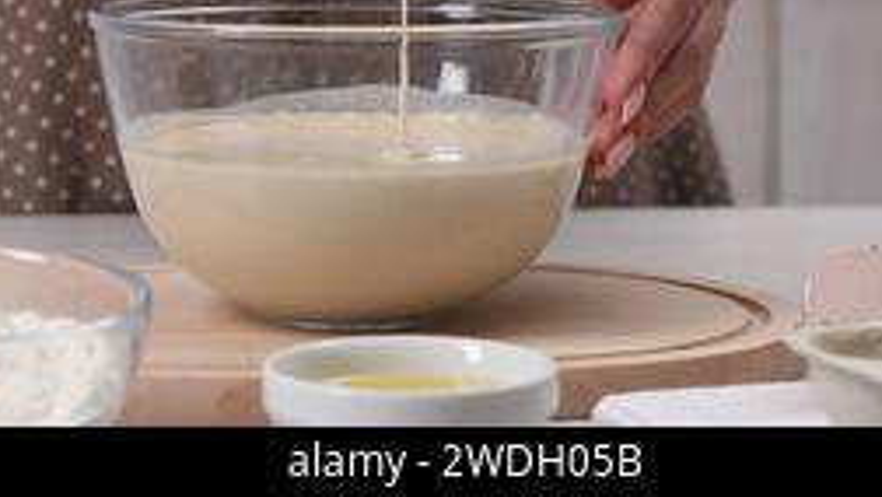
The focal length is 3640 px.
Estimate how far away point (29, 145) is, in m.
1.919
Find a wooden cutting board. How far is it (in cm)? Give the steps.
Position in the image: (519, 313)
Endpoints: (148, 355), (792, 327)
Apparent span = √((792 − 148)² + (355 − 327)²) = 645 px
Real span ≈ 25.6 cm
Depth = focal length × real span ÷ apparent span = 3640 × 25.6 ÷ 645 = 144.5 cm
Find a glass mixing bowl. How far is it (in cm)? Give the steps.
Position in the image: (351, 148)
Endpoints: (120, 141), (582, 141)
Apparent span = 582 − 120 = 462 px
Real span ≈ 18.3 cm
Depth = focal length × real span ÷ apparent span = 3640 × 18.3 ÷ 462 = 144.2 cm
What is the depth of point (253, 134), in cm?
144.3
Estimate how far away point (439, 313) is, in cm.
147.2
